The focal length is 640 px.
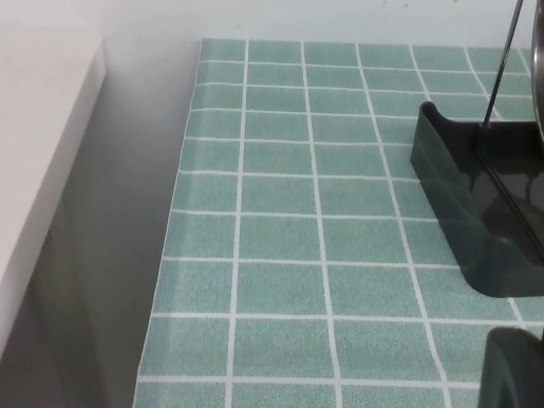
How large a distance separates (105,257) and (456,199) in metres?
0.481

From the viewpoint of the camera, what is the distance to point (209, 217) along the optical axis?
0.396 metres

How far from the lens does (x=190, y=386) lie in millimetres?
298

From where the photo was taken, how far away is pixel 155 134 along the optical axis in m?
0.654

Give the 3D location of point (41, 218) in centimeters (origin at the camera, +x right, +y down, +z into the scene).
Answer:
(-15.0, 0.9, 42.1)

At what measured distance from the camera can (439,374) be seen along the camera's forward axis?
0.311 metres

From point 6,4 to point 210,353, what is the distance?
0.415 meters

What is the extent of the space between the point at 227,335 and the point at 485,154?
9.86 inches

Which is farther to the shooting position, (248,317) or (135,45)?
(135,45)

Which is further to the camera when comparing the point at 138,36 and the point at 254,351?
the point at 138,36

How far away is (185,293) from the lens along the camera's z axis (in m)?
0.344

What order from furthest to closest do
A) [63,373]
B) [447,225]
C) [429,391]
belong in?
[63,373], [447,225], [429,391]

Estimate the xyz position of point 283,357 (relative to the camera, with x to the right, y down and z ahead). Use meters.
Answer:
(0.006, 0.076, 0.314)

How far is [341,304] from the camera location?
344mm

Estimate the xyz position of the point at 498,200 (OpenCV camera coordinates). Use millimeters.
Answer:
(154, -3, 434)

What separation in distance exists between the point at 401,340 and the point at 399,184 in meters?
0.139

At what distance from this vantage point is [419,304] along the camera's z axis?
0.347 meters

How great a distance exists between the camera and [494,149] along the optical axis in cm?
46.6

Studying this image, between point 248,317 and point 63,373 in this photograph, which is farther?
point 63,373

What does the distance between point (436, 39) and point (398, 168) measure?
0.217 meters

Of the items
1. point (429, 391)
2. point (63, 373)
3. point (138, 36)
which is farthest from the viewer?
point (63, 373)

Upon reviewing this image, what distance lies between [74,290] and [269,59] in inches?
14.33

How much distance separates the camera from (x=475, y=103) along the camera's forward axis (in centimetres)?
53.2
